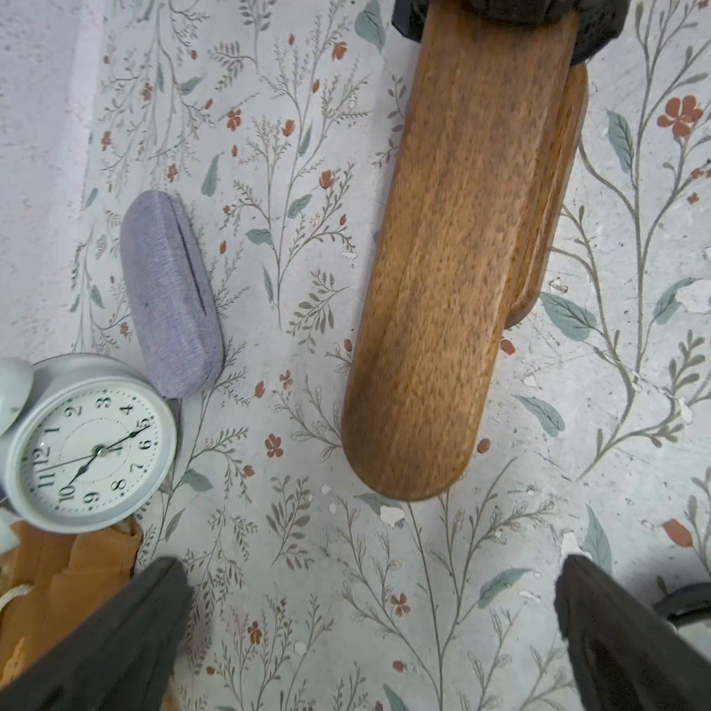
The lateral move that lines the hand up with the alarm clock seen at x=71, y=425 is 19.5 cm to the left.
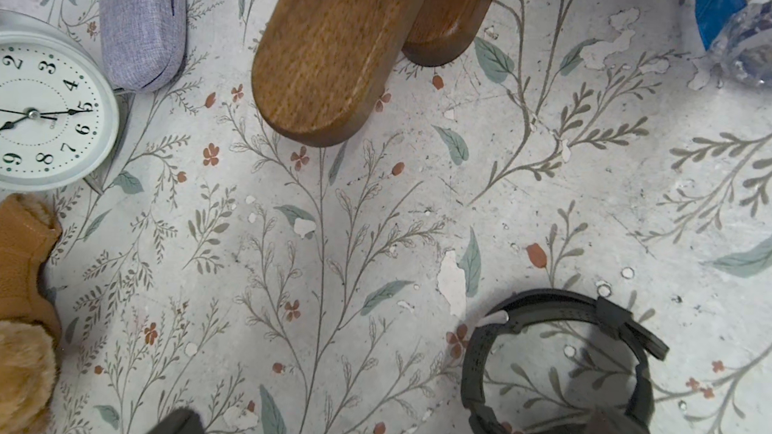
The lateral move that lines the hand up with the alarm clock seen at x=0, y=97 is 25.4 cm to the left.
